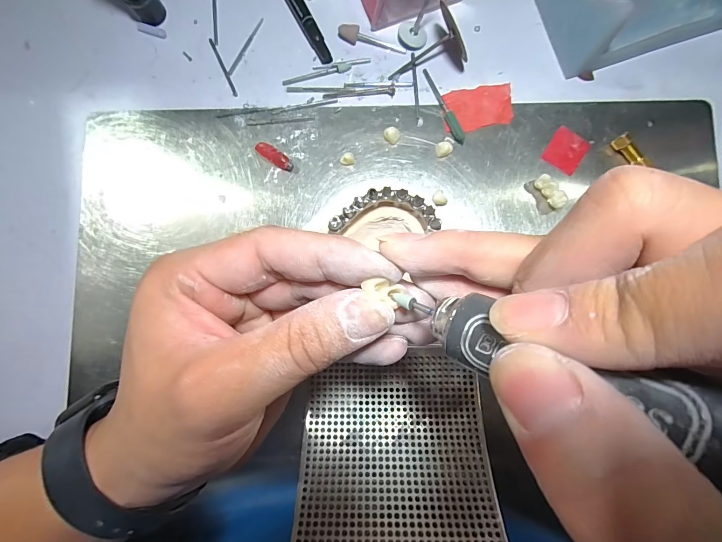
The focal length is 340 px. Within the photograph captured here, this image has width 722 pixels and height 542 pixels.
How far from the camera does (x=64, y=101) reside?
0.226 metres

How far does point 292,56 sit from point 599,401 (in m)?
0.249

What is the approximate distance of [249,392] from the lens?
0.347ft

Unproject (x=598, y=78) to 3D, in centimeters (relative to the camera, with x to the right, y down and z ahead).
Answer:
(15.2, -12.3, 21.8)

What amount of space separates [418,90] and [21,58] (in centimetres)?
26.6

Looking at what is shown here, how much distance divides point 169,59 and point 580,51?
26.1 cm

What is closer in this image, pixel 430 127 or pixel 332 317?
pixel 332 317

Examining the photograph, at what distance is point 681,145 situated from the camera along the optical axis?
211 mm

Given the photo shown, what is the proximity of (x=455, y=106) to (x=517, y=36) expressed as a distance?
0.064m

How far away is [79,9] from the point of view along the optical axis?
0.236 m

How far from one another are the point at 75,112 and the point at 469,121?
256 mm

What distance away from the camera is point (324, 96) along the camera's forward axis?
0.222 m

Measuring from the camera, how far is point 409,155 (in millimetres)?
217

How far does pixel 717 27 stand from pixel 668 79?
0.044 m

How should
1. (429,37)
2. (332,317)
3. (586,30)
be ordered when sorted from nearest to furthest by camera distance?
(332,317) → (586,30) → (429,37)

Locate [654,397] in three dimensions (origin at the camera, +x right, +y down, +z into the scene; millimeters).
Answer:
(53, 23, 62)

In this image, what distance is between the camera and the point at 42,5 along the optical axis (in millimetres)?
237

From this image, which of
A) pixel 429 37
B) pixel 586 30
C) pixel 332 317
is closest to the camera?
pixel 332 317

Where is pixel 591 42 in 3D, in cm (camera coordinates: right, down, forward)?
(13.3, -13.1, 19.7)

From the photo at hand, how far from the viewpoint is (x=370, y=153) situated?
21.7 centimetres

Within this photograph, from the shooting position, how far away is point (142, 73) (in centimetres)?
22.8

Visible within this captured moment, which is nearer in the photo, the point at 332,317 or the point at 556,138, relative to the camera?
the point at 332,317
